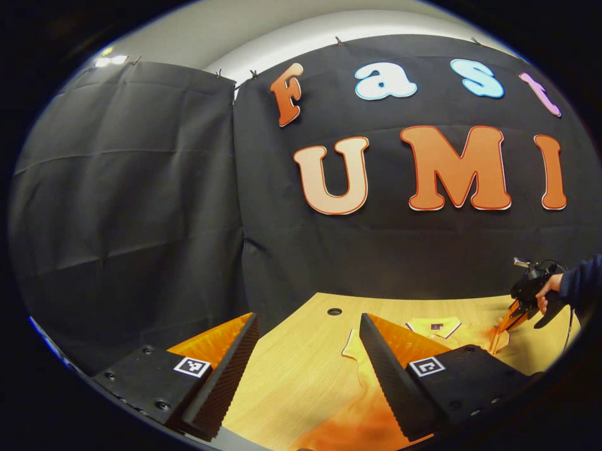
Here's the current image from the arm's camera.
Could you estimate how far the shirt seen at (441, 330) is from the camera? Looking through the camera, the shirt seen at (441, 330) is about 16.8 in away.
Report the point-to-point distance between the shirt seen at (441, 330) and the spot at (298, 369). The direct distance between the shirt seen at (441, 330) and the spot at (298, 369) works out to 17.5 in.
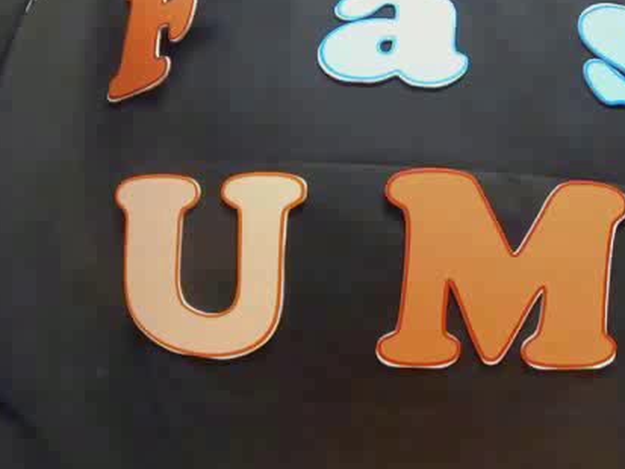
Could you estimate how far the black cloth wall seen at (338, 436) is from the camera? Looking through the camera, the black cloth wall seen at (338, 436) is about 27.0 in away.
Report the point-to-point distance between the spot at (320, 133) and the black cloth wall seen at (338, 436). The direct distance between the spot at (320, 133) and the black cloth wall seen at (338, 436) works out to 20.5 in.
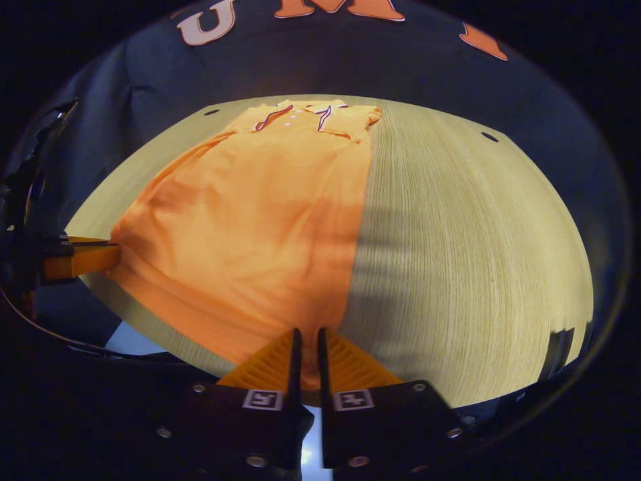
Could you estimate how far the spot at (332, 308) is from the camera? Looking through the camera, the spot at (332, 308) is about 5.8 in away.
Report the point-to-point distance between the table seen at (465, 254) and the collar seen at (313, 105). The direct distance between the table seen at (465, 254) and the collar seen at (313, 105) works out to 19.1 in.
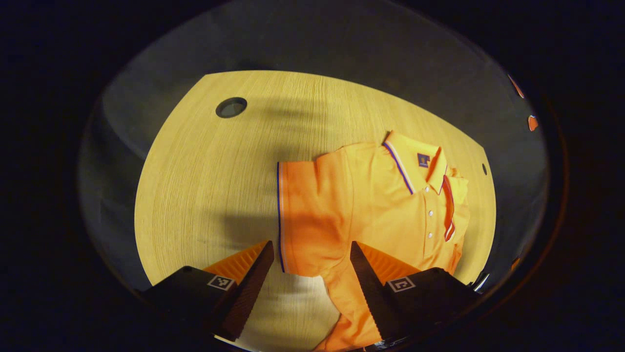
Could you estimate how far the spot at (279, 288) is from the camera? Looking through the camera, the spot at (279, 288) is about 6.0 in away.
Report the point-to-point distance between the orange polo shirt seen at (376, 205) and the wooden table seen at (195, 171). The direct distance between the orange polo shirt seen at (376, 205) and the wooden table seen at (195, 171) works out to 10.4 in.
